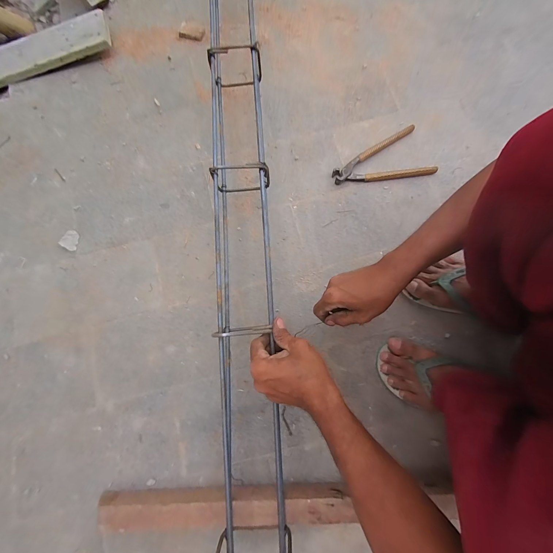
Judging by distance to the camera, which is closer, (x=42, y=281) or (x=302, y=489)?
(x=302, y=489)

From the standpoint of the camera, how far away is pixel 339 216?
1.823ft

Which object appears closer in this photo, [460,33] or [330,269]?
[330,269]

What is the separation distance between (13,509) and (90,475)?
13.2 centimetres

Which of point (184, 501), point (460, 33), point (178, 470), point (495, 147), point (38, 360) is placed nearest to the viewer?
point (184, 501)

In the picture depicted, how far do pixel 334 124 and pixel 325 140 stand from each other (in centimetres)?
4.9

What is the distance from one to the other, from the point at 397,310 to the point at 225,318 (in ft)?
1.076

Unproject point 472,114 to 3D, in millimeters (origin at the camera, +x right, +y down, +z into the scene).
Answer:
(443, -365, 598)

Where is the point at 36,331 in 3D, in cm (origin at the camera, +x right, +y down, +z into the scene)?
(-47.3, 10.8, 52.1)

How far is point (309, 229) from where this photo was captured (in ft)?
1.804

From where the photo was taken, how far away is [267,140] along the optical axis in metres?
0.596

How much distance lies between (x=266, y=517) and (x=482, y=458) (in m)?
0.337

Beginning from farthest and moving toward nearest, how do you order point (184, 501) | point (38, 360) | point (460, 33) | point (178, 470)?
point (460, 33)
point (38, 360)
point (178, 470)
point (184, 501)

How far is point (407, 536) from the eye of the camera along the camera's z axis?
24.6 centimetres

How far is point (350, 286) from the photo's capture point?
0.383 meters

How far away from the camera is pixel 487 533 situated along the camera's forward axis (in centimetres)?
15.2

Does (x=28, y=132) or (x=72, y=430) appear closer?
(x=72, y=430)

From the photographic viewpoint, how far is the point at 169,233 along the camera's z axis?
55.9 centimetres

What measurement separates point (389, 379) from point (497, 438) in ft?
0.798

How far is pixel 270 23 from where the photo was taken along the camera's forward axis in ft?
2.159

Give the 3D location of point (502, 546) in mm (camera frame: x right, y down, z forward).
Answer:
(121, 144, 141)

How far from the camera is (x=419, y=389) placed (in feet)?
1.483

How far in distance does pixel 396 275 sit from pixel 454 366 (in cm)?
21.7
